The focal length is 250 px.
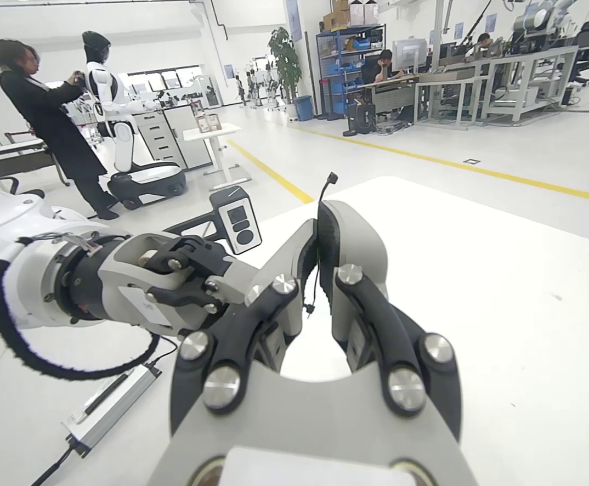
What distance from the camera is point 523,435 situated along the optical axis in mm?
231

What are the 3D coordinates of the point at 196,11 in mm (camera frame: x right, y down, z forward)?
(-2303, -5478, 5388)

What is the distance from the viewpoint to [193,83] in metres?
5.941

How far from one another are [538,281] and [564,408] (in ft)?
0.597

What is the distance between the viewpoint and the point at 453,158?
2.387 metres

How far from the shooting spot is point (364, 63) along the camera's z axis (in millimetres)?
3874

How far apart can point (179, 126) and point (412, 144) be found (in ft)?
10.595

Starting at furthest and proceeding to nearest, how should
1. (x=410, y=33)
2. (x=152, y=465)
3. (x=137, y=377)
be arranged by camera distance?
(x=410, y=33)
(x=137, y=377)
(x=152, y=465)

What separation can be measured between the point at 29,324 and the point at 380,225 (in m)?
0.528

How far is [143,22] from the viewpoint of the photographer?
5.209 metres

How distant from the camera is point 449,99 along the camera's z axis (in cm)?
349.8

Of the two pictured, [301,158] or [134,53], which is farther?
[134,53]

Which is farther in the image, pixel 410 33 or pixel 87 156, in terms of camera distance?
pixel 410 33

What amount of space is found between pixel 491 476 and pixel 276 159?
3617 millimetres

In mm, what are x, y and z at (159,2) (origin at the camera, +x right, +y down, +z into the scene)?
(-2972, -5363, 5138)

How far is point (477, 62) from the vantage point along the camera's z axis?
2.863 meters

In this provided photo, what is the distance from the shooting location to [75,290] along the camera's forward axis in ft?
0.612

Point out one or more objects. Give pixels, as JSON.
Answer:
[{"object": "zip tie", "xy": [333, 177]}]
